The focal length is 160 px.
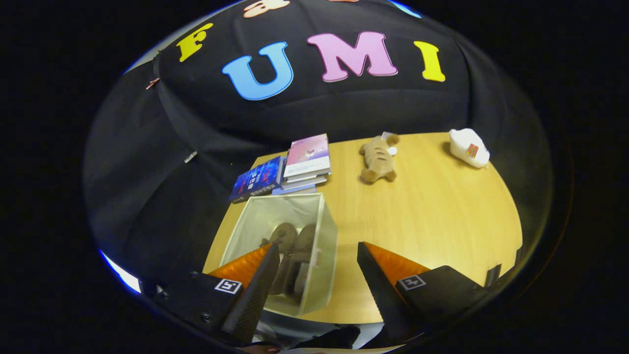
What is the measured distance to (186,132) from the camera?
2.227ft

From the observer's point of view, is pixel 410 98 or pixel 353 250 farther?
pixel 410 98

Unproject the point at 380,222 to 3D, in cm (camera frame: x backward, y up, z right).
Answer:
(-40.5, -12.1, 16.6)

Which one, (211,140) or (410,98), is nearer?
(410,98)

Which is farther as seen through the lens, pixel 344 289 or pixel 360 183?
pixel 360 183

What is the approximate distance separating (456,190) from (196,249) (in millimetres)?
1254

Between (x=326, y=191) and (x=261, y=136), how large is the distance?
537mm

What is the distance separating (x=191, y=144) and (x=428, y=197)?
3.948ft

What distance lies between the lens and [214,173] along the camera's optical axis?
0.89m

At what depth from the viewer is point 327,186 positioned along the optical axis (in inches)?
22.62

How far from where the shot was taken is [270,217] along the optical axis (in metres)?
0.42

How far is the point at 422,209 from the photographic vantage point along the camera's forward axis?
385 millimetres

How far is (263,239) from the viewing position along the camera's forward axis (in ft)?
1.32

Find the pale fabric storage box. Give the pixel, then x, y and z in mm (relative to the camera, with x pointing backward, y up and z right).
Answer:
[322,246], at (-272, -130, 6)

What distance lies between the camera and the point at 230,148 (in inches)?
33.66

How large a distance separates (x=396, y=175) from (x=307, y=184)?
11.77 inches

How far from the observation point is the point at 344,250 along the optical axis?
37.6cm

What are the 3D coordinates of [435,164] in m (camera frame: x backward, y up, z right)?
(-0.486, 0.082, 0.436)
